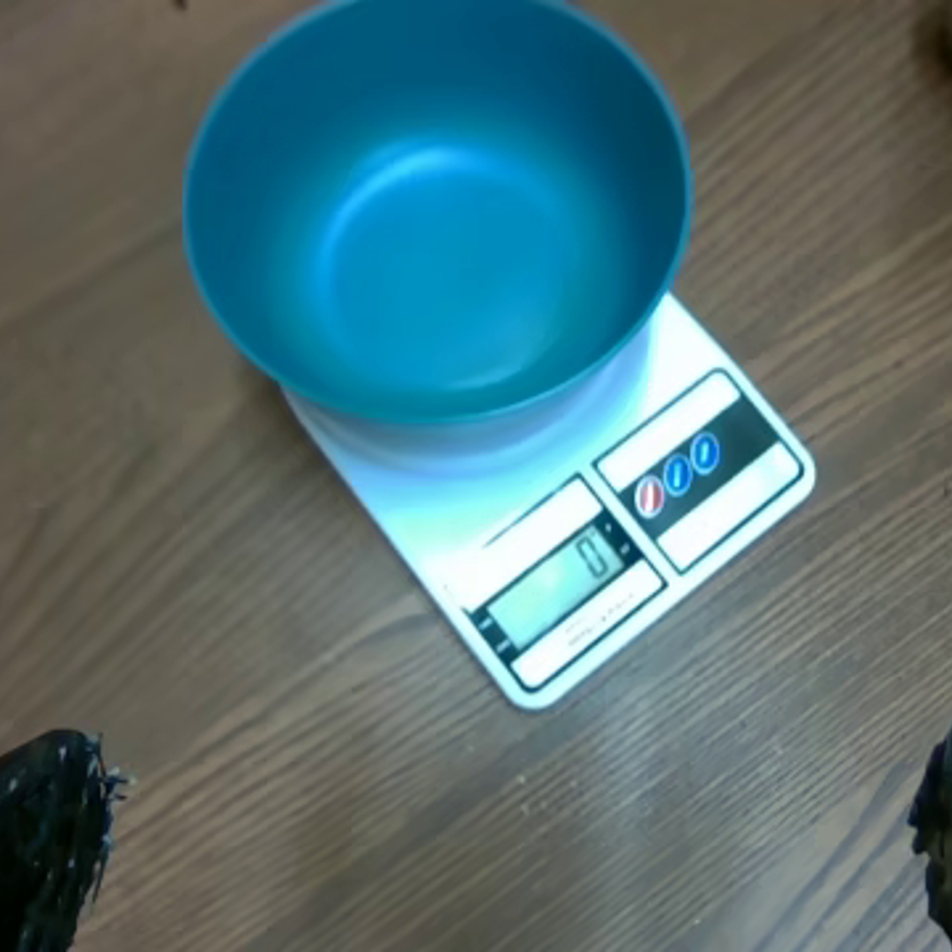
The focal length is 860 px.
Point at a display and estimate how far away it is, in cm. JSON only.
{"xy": [577, 569], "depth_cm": 32.8}
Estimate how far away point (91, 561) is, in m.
0.35
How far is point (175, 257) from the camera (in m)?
0.39
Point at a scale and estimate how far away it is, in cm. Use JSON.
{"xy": [564, 511], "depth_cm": 33.2}
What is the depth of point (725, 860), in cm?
31.5
